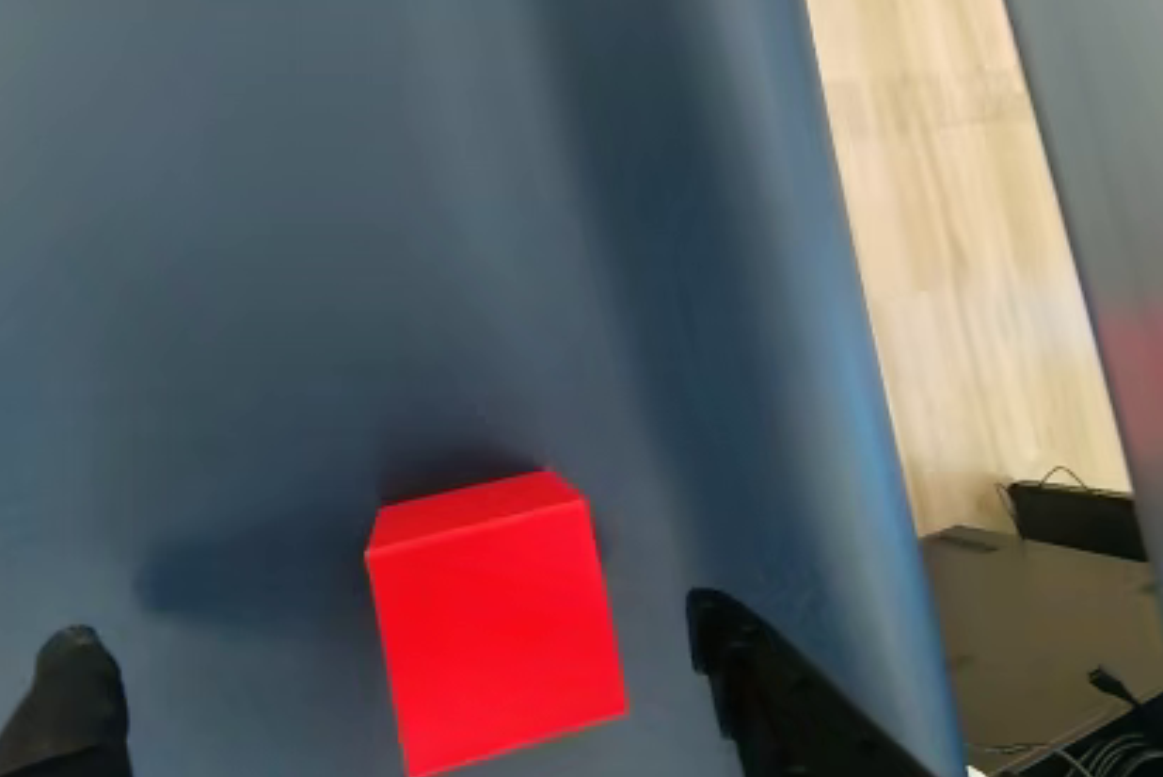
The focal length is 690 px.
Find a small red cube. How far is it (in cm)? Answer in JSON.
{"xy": [486, 577], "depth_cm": 10.9}
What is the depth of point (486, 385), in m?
0.14
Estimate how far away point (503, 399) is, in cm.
14.2
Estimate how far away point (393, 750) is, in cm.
13.4
